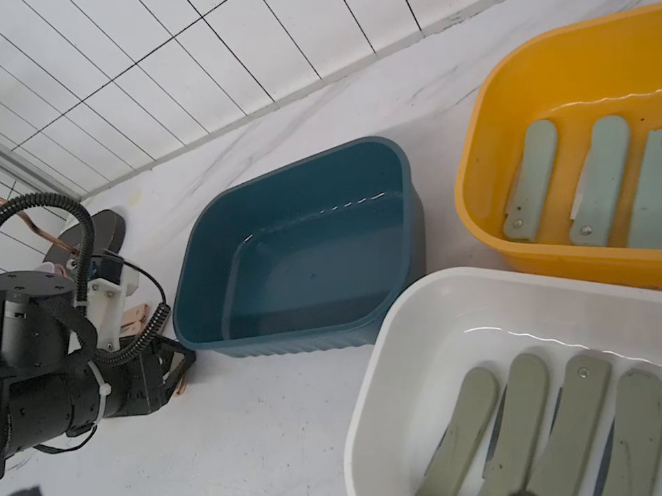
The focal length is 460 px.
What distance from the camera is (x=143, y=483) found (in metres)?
0.452

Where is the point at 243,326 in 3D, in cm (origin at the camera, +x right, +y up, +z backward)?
(-9.4, -7.6, -47.0)

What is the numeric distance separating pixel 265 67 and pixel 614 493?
0.539 metres

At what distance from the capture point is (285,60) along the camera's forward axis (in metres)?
0.596

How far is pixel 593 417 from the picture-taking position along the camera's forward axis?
0.941ft

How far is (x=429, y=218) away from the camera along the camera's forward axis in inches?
16.36

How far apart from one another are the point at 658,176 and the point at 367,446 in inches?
9.71

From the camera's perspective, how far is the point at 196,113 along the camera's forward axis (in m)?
0.681

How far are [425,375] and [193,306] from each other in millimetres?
246

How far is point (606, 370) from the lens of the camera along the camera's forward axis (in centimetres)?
29.4

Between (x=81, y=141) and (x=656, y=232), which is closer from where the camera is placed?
(x=656, y=232)

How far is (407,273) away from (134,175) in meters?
0.661

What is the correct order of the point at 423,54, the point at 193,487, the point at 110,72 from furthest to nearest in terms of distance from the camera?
the point at 110,72 > the point at 423,54 > the point at 193,487

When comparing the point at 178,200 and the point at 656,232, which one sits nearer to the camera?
the point at 656,232

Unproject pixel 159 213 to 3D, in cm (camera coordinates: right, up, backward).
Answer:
(-25.9, 4.8, -66.4)

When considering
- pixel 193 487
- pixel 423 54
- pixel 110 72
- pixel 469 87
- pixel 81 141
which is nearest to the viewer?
pixel 193 487

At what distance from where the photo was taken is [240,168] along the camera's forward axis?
1.971 feet

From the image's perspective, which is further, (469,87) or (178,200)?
(178,200)

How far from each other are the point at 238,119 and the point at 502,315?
49.1 centimetres

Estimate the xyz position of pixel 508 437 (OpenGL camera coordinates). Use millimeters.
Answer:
(106, -109, -300)

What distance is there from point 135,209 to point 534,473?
0.632 meters

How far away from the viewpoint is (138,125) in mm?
707

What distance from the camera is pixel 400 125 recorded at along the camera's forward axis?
18.97 inches
